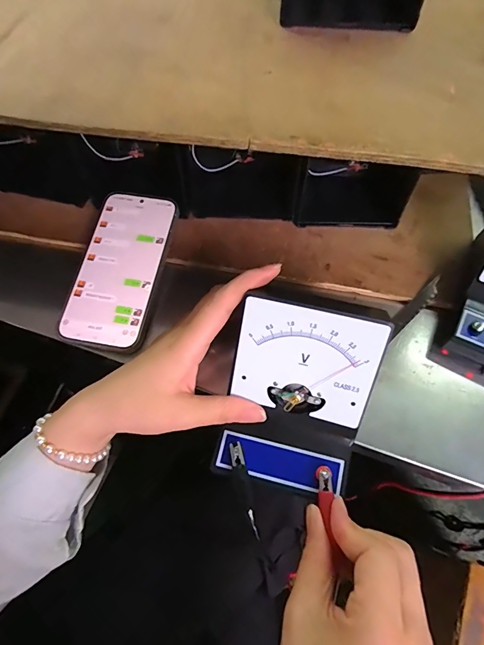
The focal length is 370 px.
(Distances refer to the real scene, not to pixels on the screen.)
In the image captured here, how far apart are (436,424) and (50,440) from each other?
288mm

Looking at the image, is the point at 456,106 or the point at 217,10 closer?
the point at 456,106

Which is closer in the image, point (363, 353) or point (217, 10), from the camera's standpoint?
point (363, 353)

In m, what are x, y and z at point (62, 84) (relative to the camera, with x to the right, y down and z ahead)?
(-0.116, -0.153, 0.235)

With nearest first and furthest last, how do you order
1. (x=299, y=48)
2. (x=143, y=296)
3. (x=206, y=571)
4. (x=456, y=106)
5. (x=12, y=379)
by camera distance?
(x=456, y=106) < (x=299, y=48) < (x=143, y=296) < (x=206, y=571) < (x=12, y=379)

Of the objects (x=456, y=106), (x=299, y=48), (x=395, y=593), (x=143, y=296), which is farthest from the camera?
(x=143, y=296)

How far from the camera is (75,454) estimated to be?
25.8 cm

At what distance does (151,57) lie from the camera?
0.852 feet

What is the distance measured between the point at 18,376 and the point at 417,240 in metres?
0.520

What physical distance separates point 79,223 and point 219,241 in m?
0.144

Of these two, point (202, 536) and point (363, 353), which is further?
point (202, 536)

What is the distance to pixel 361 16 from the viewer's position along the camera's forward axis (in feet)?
1.147

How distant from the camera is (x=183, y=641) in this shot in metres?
0.384

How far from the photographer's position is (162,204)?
1.170ft

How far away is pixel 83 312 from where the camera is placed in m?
0.321

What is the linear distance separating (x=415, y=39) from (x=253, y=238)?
192 mm

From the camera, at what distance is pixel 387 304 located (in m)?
0.327

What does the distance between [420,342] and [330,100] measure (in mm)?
206

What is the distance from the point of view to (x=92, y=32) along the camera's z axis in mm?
267

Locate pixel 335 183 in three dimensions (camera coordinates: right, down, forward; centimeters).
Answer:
(10.3, -15.3, 40.1)

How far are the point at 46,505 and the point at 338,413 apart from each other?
22.1cm

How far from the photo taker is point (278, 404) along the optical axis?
0.861 feet

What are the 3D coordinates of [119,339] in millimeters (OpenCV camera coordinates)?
(-103, 15, 308)
